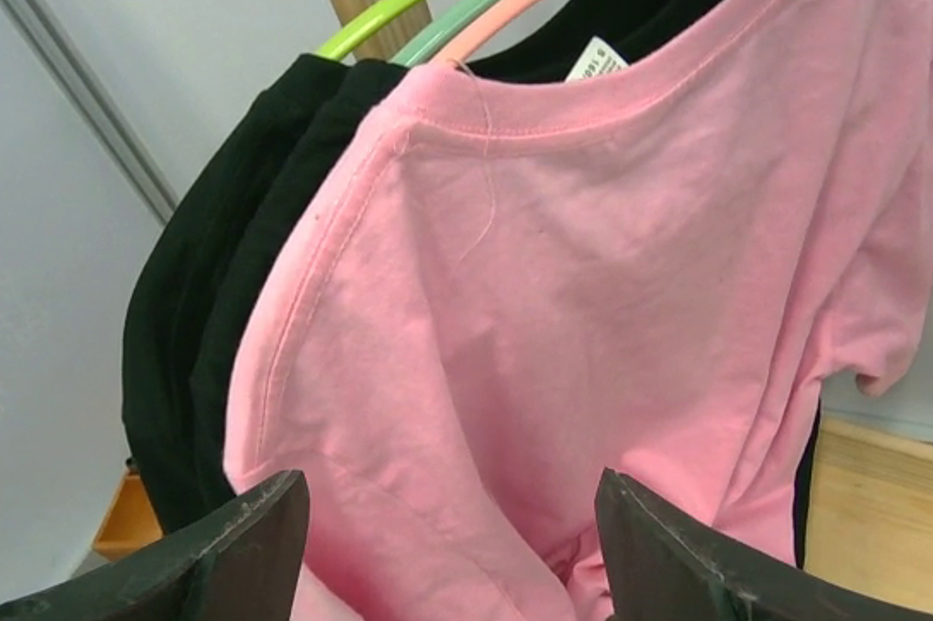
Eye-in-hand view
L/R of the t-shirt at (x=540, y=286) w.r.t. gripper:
right
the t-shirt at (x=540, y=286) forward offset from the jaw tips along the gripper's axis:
136 mm
